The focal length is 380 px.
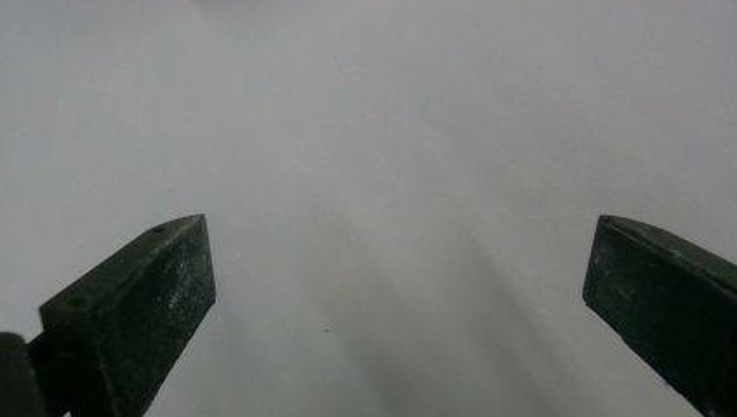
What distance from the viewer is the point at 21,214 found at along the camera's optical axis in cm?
14.2

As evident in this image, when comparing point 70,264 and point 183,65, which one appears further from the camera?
point 183,65

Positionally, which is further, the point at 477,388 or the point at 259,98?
the point at 259,98

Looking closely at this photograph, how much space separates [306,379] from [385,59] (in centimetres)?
12.4

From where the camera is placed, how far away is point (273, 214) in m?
0.137

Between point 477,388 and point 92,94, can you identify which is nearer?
point 477,388

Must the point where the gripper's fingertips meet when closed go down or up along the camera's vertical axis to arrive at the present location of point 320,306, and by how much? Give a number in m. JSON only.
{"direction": "down", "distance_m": 0.026}

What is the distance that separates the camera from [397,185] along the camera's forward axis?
138mm

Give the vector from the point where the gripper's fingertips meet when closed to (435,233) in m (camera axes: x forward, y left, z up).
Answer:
(0.019, -0.015, -0.002)

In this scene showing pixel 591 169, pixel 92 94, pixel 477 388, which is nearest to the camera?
pixel 477 388

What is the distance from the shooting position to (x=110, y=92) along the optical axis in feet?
0.521

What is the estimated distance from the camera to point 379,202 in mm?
136

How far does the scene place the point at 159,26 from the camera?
170 mm

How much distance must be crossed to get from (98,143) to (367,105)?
0.359 feet

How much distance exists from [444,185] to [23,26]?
0.670 ft

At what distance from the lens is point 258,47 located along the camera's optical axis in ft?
0.533

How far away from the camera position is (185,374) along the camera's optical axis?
120 millimetres

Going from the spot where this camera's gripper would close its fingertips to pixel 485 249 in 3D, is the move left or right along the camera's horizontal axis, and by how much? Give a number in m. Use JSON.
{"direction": "right", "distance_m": 0.031}

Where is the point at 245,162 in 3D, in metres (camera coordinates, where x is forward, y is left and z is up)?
(0.144, 0.047, 0.017)

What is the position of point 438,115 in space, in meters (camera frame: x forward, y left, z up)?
(0.147, -0.028, 0.036)

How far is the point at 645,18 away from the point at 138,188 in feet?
0.709

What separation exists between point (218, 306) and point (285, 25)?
0.397 feet

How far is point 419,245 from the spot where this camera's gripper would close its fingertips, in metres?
0.021

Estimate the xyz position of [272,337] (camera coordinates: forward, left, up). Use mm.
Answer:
(123, 31, -42)

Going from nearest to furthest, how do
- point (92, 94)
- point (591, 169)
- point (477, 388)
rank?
point (477, 388)
point (591, 169)
point (92, 94)

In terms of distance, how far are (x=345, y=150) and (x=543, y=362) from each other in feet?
0.321

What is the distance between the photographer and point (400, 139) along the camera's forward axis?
0.144 m
